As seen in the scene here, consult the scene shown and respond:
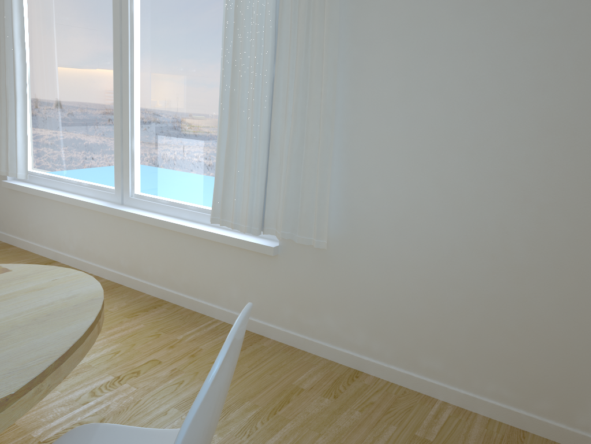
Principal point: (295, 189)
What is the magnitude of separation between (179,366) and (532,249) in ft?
5.64

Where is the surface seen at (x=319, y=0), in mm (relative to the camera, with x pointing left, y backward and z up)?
(-112, -2386, 883)

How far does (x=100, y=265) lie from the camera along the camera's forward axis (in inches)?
144

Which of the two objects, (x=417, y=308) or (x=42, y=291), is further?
(x=417, y=308)

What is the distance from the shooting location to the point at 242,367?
2.55 metres

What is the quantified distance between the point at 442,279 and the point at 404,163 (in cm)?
55

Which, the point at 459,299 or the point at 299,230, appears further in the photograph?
the point at 299,230

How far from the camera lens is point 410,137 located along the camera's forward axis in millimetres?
2292

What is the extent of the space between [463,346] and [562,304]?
47 centimetres

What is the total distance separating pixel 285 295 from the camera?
2782 mm

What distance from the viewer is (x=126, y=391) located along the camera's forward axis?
90.5 inches

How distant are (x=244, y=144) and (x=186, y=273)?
1.00 meters

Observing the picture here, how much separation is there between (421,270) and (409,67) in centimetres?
91

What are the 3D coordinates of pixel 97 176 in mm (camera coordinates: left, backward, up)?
(1439, -3706, 95)

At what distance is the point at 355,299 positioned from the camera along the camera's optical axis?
2548mm

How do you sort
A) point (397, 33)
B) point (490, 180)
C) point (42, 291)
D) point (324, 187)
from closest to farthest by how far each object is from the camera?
1. point (42, 291)
2. point (490, 180)
3. point (397, 33)
4. point (324, 187)

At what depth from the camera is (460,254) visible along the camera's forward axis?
7.32ft

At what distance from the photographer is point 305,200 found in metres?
2.54

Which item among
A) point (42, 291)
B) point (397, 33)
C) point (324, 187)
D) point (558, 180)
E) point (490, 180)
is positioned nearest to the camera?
point (42, 291)

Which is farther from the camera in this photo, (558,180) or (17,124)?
(17,124)

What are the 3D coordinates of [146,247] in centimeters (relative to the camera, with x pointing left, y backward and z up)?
(98, -336, -38)

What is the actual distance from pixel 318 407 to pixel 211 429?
1.36 m

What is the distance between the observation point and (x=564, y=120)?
1954 mm
